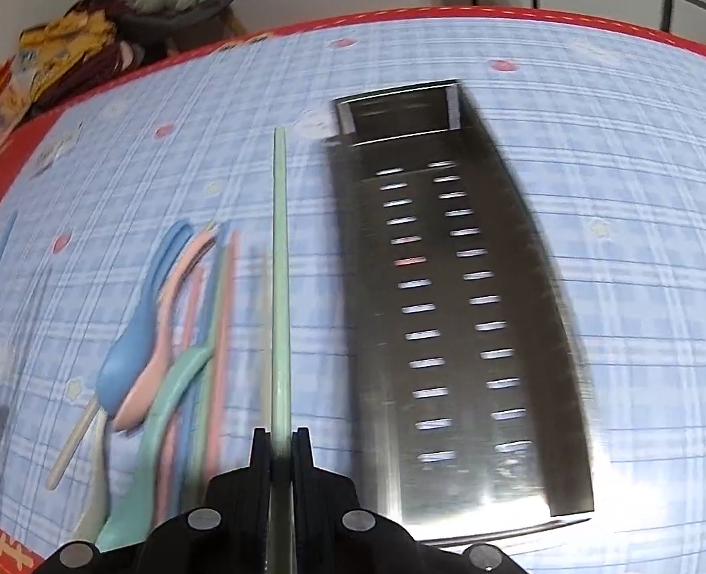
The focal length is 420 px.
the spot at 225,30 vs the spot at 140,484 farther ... spot at 225,30
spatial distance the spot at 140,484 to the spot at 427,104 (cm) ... 31.3
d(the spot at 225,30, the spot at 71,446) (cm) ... 125.3
